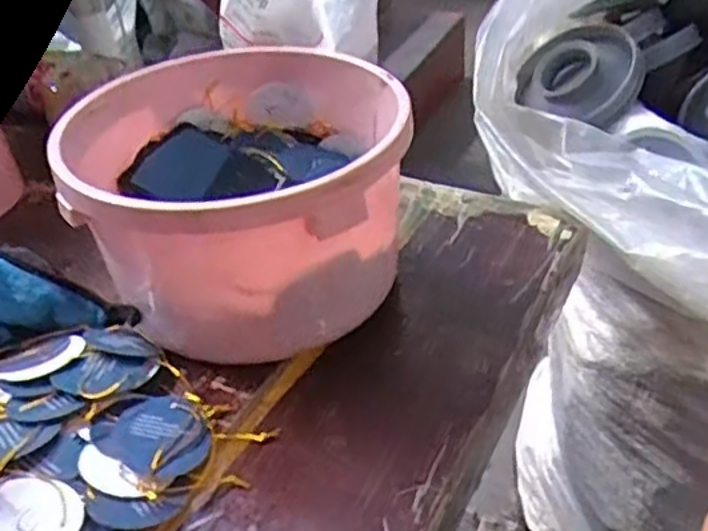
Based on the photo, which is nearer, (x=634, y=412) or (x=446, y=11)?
(x=634, y=412)

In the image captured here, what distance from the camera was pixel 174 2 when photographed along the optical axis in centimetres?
218.4

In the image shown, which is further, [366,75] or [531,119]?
[531,119]

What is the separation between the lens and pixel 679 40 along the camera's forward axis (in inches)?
32.25

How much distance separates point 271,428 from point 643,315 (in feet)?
1.202

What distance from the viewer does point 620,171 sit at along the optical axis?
0.591m

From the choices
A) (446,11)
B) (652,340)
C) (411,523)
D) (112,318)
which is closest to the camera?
(411,523)

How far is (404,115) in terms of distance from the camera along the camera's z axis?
0.470 m

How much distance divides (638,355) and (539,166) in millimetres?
189

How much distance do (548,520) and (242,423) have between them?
0.794 metres

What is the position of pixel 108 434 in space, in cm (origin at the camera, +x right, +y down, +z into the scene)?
(-14.0, 9.7, 44.6)

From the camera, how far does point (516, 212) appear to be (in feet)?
2.056

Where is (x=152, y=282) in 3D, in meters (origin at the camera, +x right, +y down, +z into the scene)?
(-0.124, 0.010, 0.478)

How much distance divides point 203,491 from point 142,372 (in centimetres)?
9.9

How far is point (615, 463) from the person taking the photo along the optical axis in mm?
772

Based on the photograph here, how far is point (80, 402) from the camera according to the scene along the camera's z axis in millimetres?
456

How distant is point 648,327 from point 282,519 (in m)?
0.394

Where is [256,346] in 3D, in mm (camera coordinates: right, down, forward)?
(-60, 50, 477)

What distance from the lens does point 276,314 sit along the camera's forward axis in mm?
462

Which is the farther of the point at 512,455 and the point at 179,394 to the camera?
the point at 512,455

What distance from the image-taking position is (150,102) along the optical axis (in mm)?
567

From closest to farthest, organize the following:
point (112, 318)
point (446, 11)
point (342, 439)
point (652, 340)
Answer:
point (342, 439), point (112, 318), point (652, 340), point (446, 11)

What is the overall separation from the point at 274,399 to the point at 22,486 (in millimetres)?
145
